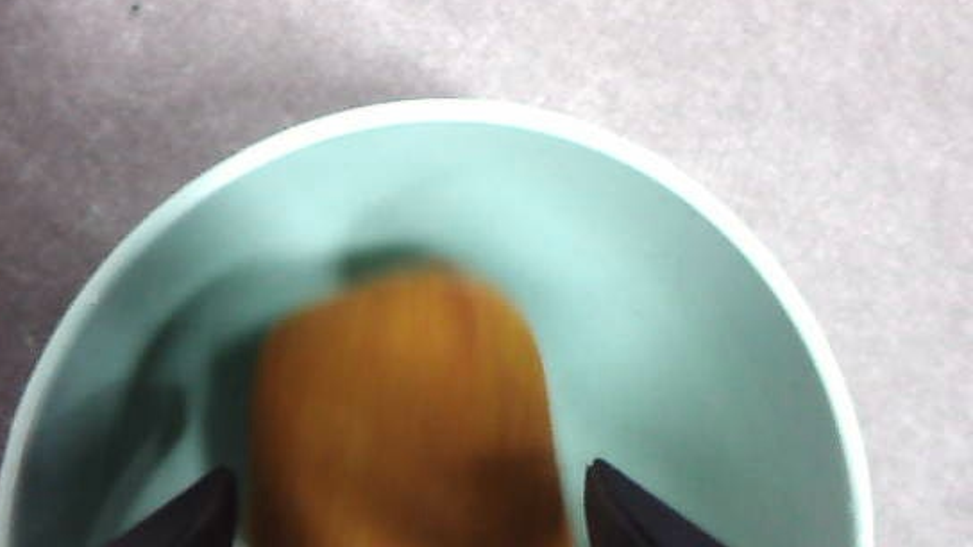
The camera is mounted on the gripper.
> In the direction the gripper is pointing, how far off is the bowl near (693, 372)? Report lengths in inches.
0.9 inches
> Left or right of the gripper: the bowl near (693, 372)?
right
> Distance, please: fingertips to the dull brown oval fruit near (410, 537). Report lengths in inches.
0.4 inches
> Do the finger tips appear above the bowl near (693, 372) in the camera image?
no
